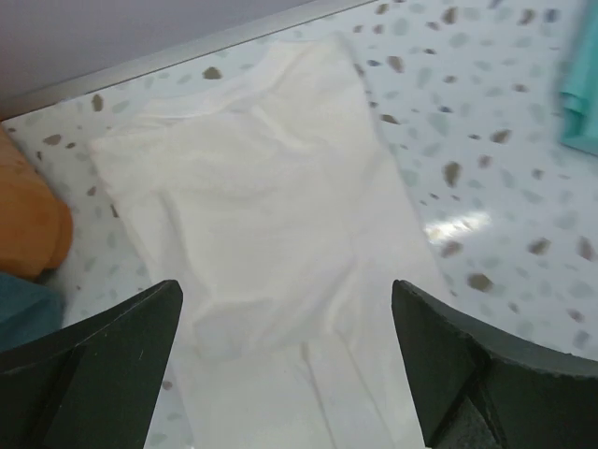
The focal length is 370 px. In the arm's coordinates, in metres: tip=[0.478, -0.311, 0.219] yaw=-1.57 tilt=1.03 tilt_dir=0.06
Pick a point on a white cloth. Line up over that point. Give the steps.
White cloth: pixel (256, 191)
Where the gripper would land: (313, 291)
Error right in the image: about -0.055 m
Error up in the image: about 0.096 m
Image right, in the arm's axes = (cos(yaw), sin(yaw)) = (cos(-1.57), sin(-1.57)) = (0.001, -1.000)
Image up, in the arm's axes = (-sin(yaw), cos(yaw)) = (1.000, 0.001)
Move = error right * image right + error up * image up = -0.055 * (0.001, -1.000) + 0.096 * (1.000, 0.001) = (0.096, 0.055) m
Target = tip + move = (0.478, -0.311) + (0.096, 0.055) = (0.574, -0.256) m
Distance to move = sqrt(0.096^2 + 0.055^2) = 0.111 m
Lined up to begin with (within 0.02 m)? 0.111 >= 0.02, so no
